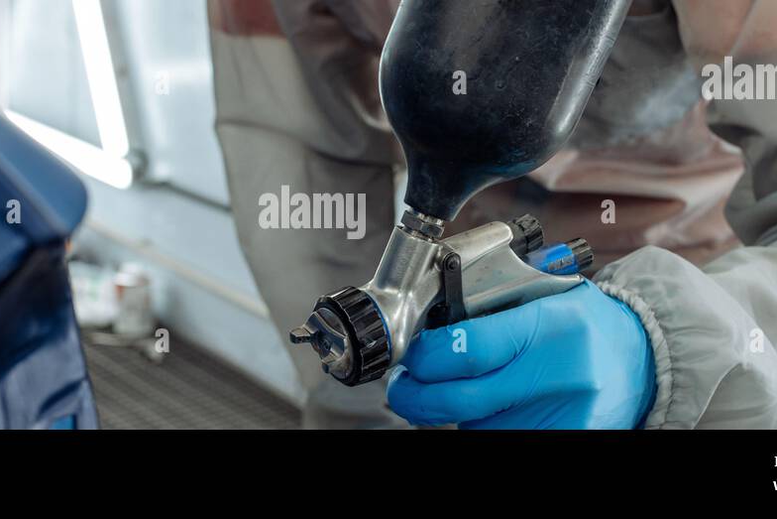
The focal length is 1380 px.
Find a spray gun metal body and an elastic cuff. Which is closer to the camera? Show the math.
Spray gun metal body: at (435, 291), depth ≈ 68.7 cm
Elastic cuff: at (656, 351), depth ≈ 78.1 cm
Comparison: 68.7 < 78.1
Closer to the camera: spray gun metal body
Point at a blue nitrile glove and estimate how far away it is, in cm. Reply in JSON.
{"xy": [532, 368], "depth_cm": 74.9}
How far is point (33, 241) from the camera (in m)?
0.70
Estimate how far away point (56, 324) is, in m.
0.73
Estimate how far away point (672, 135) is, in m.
1.10
